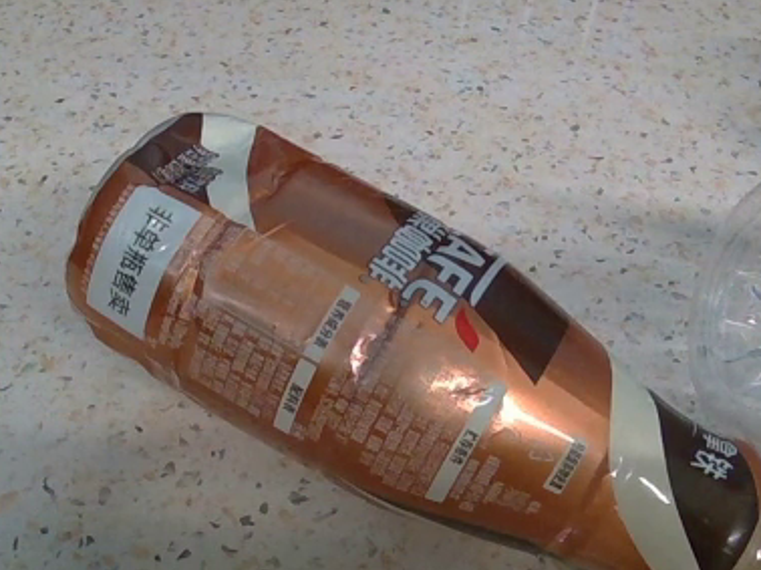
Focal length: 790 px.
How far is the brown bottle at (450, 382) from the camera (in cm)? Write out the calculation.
Real span ≈ 5.1 cm
Endpoints: (387, 502), (513, 265)
Apparent span = √((513 − 387)² + (502 − 265)²) = 268 px
Distance from the camera = focal length × real span / apparent span = 790 × 5.1 / 268 = 15.0 cm
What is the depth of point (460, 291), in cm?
14.2
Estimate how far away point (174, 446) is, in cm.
18.2
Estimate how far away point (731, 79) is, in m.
0.293
